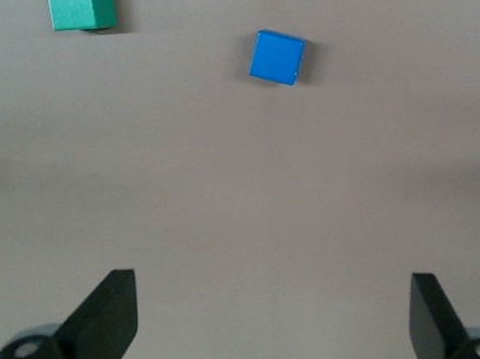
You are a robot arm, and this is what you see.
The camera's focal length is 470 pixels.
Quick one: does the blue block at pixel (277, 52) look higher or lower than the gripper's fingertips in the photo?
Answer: higher
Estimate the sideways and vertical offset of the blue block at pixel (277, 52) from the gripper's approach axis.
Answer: 0.8 inches to the left, 3.4 inches up
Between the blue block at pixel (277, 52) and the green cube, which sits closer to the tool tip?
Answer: the blue block
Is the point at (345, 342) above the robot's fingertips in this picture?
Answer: no
